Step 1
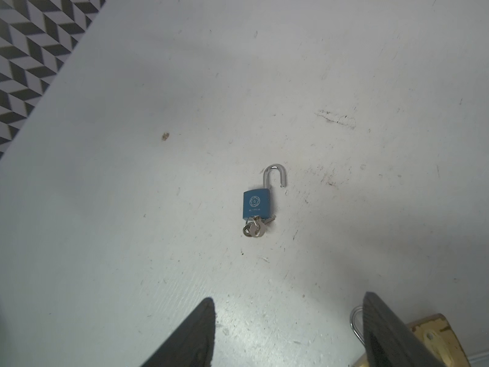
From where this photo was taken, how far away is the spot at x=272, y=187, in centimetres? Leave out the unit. 19.2
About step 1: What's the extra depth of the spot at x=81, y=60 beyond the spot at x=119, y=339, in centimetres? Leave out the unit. 21.7
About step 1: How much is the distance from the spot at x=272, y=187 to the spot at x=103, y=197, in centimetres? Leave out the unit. 22.5
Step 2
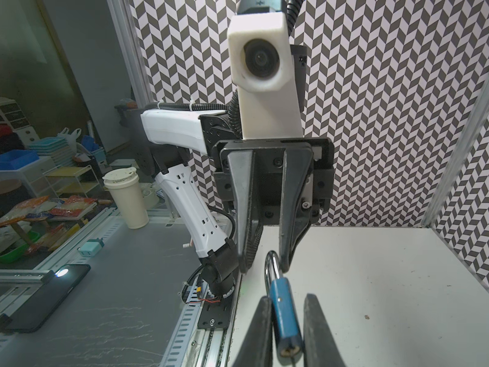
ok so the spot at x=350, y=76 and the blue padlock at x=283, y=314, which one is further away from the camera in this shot spot at x=350, y=76
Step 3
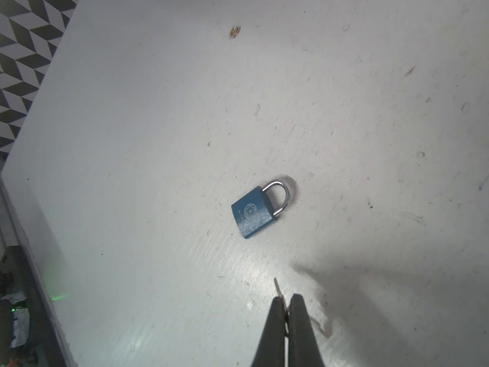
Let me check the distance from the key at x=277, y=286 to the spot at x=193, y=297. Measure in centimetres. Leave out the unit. 6.9
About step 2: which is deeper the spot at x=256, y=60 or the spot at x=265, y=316 spot at x=256, y=60
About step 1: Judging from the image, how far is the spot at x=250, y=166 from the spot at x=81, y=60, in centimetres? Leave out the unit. 40.8
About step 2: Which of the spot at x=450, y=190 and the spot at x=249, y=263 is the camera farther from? spot at x=450, y=190
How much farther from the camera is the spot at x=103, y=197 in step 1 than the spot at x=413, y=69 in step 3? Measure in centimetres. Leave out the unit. 19.3
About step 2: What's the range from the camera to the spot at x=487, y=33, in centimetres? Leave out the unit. 45.2
